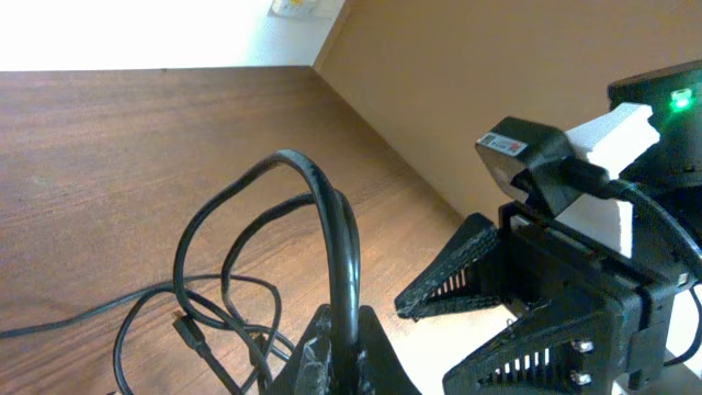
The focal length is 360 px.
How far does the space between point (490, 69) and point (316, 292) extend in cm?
58.8

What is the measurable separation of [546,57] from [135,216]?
0.757m

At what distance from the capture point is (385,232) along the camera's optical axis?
691 millimetres

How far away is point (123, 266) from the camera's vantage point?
400 millimetres

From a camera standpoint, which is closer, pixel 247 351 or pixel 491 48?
pixel 247 351

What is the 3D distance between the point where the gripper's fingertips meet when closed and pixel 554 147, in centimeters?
12.6

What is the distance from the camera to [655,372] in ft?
0.561

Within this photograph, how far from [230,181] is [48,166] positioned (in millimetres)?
224

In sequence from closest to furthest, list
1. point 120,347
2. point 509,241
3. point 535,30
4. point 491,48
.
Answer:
point 509,241
point 120,347
point 535,30
point 491,48

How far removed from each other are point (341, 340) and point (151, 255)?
42.4 cm

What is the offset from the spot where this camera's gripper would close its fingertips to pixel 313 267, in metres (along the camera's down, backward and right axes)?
(0.071, -0.446, -0.057)

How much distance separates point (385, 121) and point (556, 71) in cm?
39.9

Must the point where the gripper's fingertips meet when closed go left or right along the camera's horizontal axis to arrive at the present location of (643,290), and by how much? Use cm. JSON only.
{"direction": "right", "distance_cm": 12.8}

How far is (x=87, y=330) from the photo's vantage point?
344mm

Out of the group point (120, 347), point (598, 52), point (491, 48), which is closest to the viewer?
point (120, 347)

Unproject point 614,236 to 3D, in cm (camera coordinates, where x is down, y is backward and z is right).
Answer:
(1.9, -17.7, 13.2)

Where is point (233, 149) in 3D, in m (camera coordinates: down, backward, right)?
(-0.084, -0.618, -0.206)

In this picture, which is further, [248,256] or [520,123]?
[248,256]

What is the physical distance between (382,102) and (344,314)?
2.918ft

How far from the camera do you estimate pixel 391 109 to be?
0.917 meters

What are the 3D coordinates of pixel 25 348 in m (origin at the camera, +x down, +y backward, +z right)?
(0.133, -0.313, -0.289)

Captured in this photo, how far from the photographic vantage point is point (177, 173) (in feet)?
1.715

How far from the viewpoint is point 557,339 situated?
6.04 inches

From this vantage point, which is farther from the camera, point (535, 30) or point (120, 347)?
point (535, 30)

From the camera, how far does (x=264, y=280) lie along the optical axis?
483mm

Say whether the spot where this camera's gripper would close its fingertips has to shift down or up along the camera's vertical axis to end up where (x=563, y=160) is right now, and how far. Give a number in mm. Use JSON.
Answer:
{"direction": "up", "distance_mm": 51}

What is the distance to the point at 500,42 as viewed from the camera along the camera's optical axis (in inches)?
28.61
